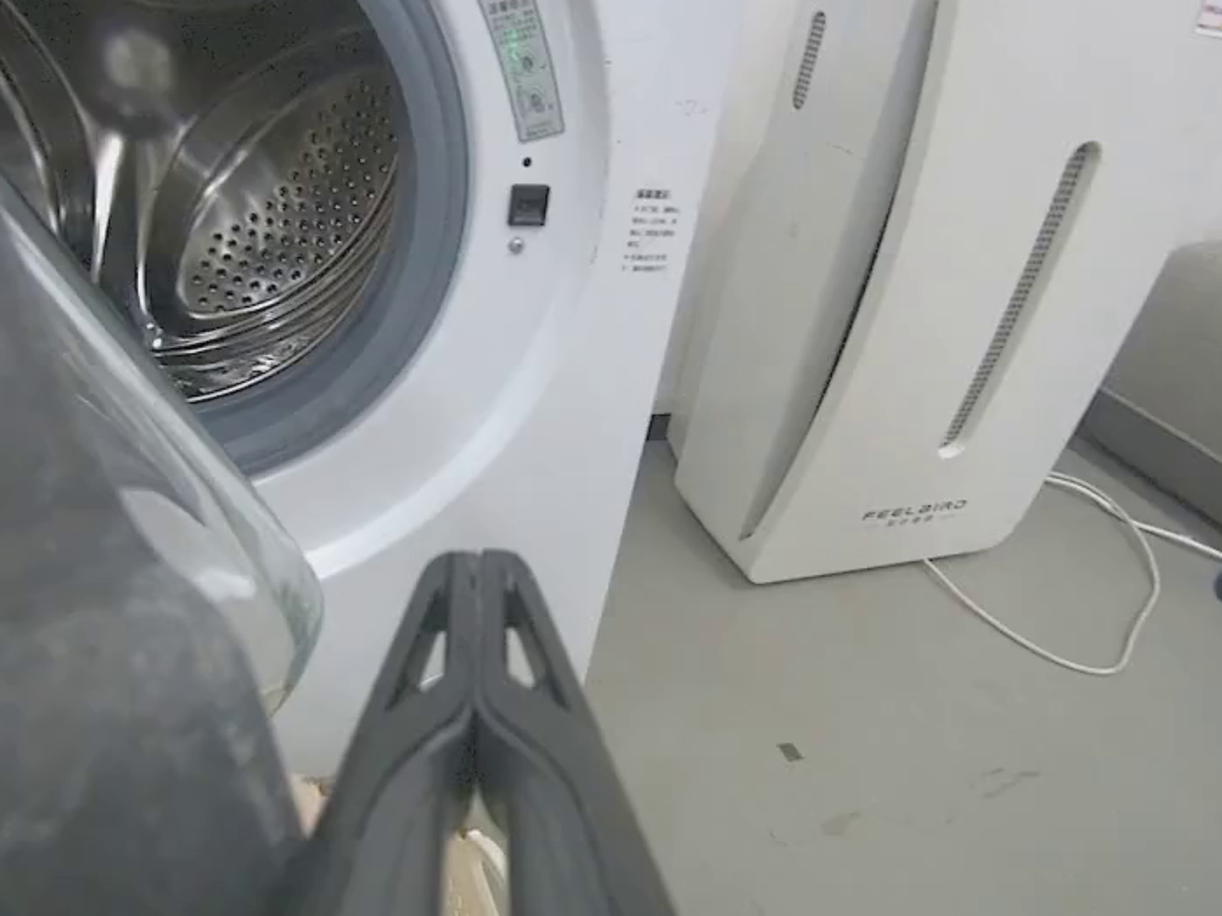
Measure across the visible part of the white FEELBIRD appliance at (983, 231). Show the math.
Real span ≈ 41.1 cm
Endpoints: (761, 152), (1148, 291)
Span in the image = √((1148 − 761)² + (291 − 152)²) = 411 px
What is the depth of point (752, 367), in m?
0.92
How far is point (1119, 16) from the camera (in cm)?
63.7
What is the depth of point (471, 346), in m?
0.51
